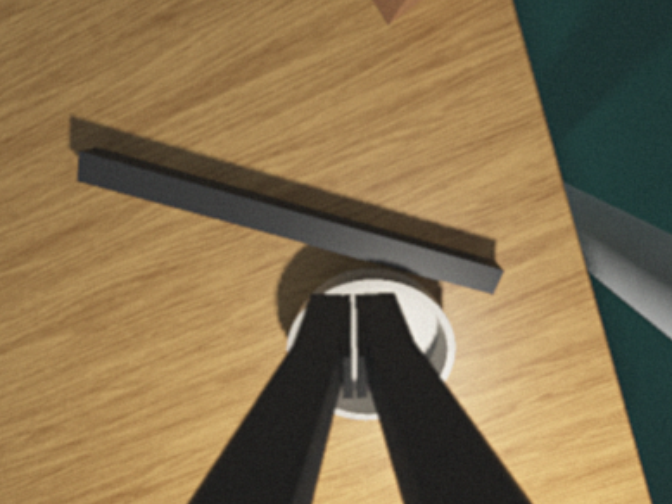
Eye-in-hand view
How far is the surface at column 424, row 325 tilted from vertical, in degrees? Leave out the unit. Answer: 90
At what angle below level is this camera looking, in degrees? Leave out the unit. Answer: 66
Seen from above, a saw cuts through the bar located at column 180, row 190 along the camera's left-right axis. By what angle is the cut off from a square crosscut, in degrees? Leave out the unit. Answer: 79
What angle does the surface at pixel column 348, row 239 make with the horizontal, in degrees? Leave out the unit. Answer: 1
